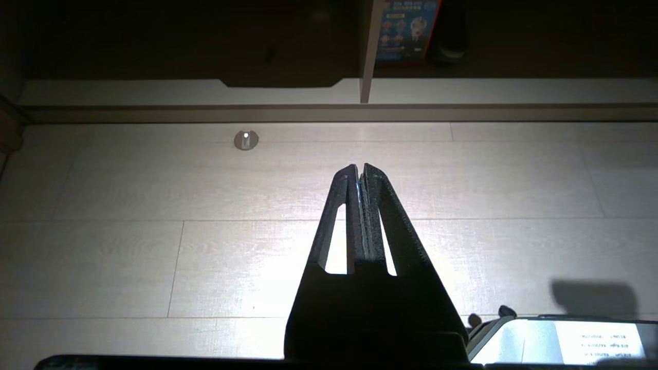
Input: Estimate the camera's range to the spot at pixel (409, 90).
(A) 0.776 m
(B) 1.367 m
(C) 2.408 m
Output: A
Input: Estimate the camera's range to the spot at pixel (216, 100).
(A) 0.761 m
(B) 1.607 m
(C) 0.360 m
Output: A
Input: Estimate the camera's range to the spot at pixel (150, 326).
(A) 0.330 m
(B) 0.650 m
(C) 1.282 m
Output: B
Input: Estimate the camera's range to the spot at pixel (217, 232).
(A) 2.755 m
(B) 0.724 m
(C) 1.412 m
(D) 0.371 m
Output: B
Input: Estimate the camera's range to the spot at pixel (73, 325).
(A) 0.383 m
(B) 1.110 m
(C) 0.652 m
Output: C
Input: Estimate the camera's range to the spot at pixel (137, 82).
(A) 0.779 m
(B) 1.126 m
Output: A
